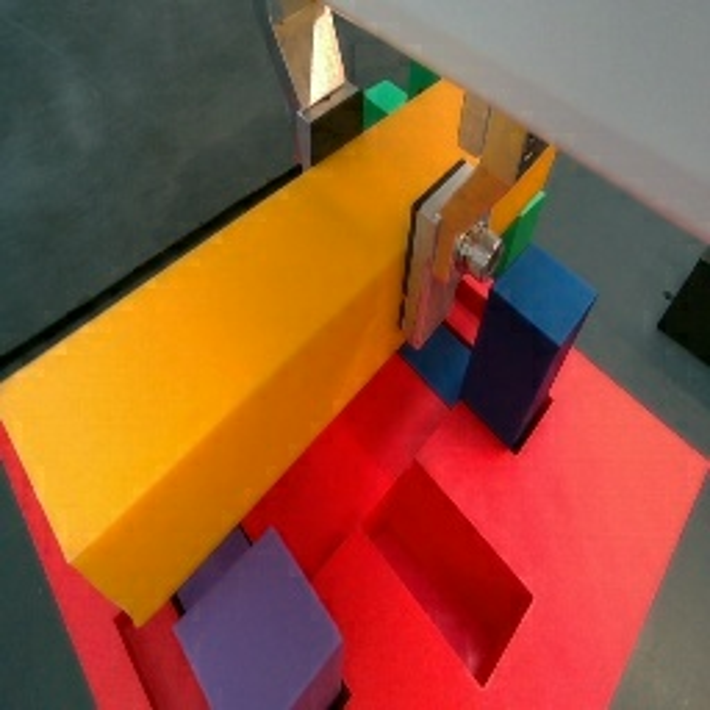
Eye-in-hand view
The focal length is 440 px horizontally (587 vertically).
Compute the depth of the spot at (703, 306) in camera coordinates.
Maybe 279 millimeters.
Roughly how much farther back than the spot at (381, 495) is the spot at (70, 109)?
91 millimeters.
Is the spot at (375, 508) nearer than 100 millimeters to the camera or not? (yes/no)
no
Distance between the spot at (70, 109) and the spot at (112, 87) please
Somewhere around 29 millimeters.
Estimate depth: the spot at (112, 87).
About 296 millimeters.
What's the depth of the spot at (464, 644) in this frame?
Roughly 199 millimeters.
